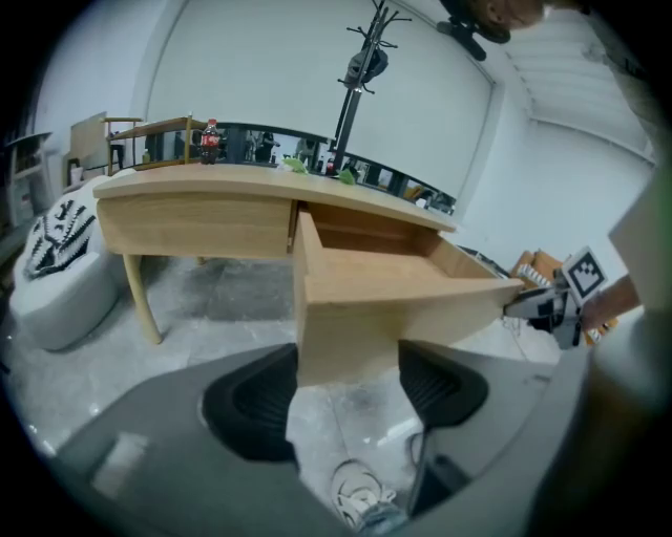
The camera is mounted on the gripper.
<question>What is the true 3D distance from the spot at pixel (406, 149) to the spot at pixel (256, 274)? Tell me briefly.</question>
<answer>approx 1.636 m</answer>
<question>What is the true 3D distance from the spot at pixel (426, 131) to the spot at pixel (244, 299)? Tell me briefly.</question>
<answer>approx 1.981 m</answer>
<question>What is the true 3D distance from the spot at pixel (227, 184) to the spot at pixel (410, 152)? Tell me briefly.</question>
<answer>approx 1.696 m</answer>
<question>What is the depth value of the spot at pixel (465, 167)? Tell me briefly.</question>
<answer>About 1.471 m from the camera.</answer>
<question>What distance separates the spot at pixel (406, 149) from the camera? Tell me briefly.</question>
<answer>I'd estimate 1.252 m.</answer>
